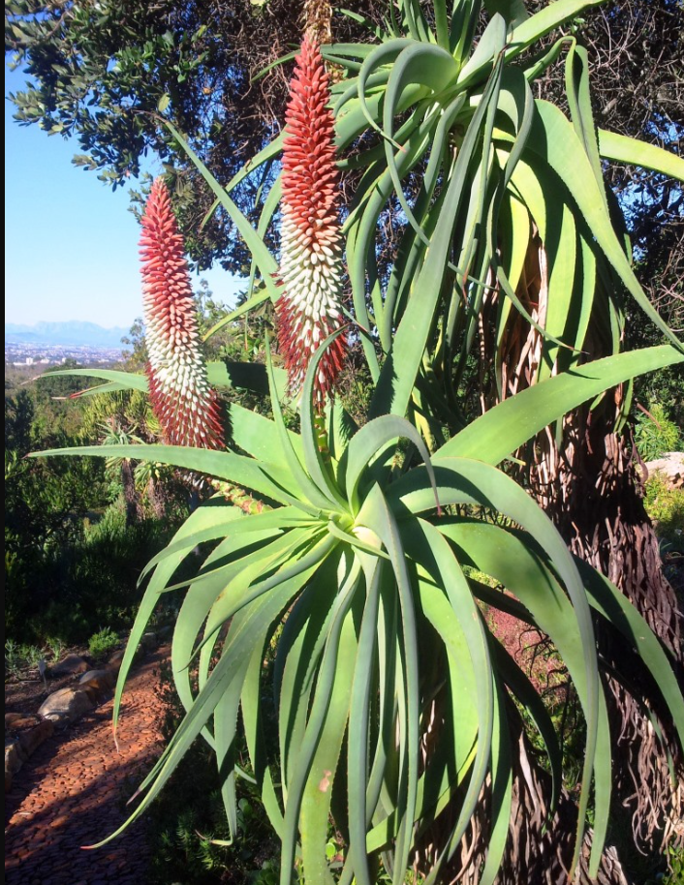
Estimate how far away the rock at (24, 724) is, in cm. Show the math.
Edge pixels: (5, 725), (39, 720)
Actual size ≈ 26.7 cm
Size in the image = √((39 − 5)² + (725 − 720)²) = 34 px
Focal length ≈ 680 px
Distance = focal length × actual size / size in the image = 680 × 26.7 / 34 = 534.0 cm
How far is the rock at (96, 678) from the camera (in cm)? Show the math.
Edge pixels: (78, 682), (114, 679)
Actual size ≈ 32.5 cm
Size in the image = √((114 − 78)² + (682 − 679)²) = 36 px
Distance = focal length × actual size / size in the image = 680 × 32.5 / 36 = 613.9 cm
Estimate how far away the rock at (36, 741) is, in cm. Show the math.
Edge pixels: (21, 750), (50, 721)
Actual size ≈ 30.2 cm
Size in the image = √((50 − 21)² + (750 − 721)²) = 41 px
Distance = focal length × actual size / size in the image = 680 × 30.2 / 41 = 500.9 cm
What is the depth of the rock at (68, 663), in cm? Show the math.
Edge pixels: (50, 668), (87, 662)
Actual size ≈ 35.1 cm
Size in the image = √((87 − 50)² + (668 − 662)²) = 37 px
Distance = focal length × actual size / size in the image = 680 × 35.1 / 37 = 645.1 cm
